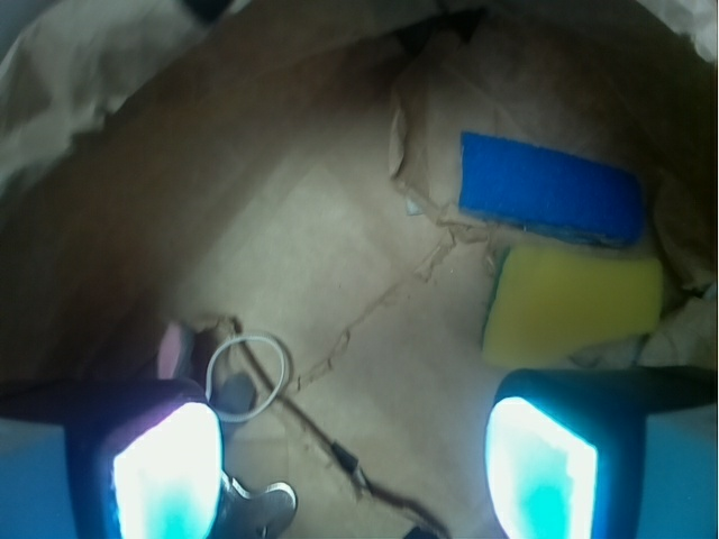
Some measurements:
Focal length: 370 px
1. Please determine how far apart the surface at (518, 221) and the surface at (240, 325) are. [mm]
I get 124 millimeters.
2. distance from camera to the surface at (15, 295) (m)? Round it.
It's 0.11 meters away.
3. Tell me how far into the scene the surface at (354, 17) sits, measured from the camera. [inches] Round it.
Estimated at 4 inches.
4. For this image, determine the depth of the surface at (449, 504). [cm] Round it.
Around 15 centimeters.
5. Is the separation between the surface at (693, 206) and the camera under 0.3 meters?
Yes
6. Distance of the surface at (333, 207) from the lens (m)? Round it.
0.16 meters or so.
